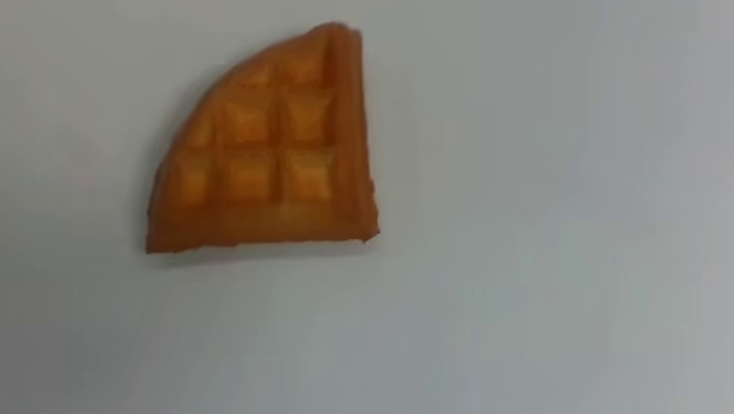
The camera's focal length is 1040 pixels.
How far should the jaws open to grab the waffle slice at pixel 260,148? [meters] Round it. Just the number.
0.07

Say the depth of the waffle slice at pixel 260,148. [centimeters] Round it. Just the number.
38

